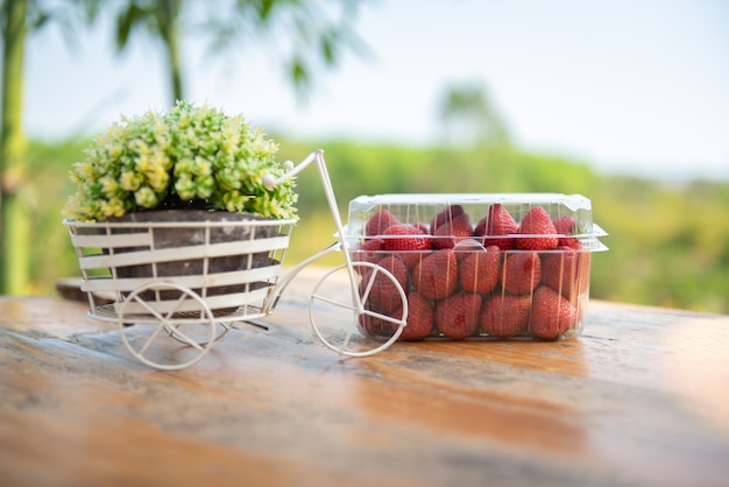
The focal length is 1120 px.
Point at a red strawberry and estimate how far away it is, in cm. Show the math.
Location: (384, 284)
Edge pixels: (376, 310), (395, 255)
Apparent size = sqrt((395 - 376)^2 + (310 - 255)^2) = 58 px
True size ≈ 4.1 cm
Depth = focal length * true size / apparent size = 1120 * 4.1 / 58 = 79.2 cm
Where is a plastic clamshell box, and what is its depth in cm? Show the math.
Location: (476, 263)
Edge pixels: (351, 256), (588, 268)
Apparent size = sqrt((588 - 351)^2 + (268 - 256)^2) = 237 px
True size ≈ 17.0 cm
Depth = focal length * true size / apparent size = 1120 * 17.0 / 237 = 80.3 cm
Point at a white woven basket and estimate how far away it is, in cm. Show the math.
Location: (183, 262)
Edge pixels: (80, 265), (281, 262)
Apparent size = sqrt((281 - 80)^2 + (265 - 262)^2) = 201 px
True size ≈ 13.0 cm
Depth = focal length * true size / apparent size = 1120 * 13.0 / 201 = 72.4 cm
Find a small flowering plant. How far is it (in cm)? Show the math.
Location: (179, 167)
Edge pixels: (70, 171), (284, 164)
Apparent size = sqrt((284 - 70)^2 + (171 - 164)^2) = 214 px
True size ≈ 13.8 cm
Depth = focal length * true size / apparent size = 1120 * 13.8 / 214 = 72.2 cm
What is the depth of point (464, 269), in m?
0.796
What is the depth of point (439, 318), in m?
0.803
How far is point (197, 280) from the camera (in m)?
0.716
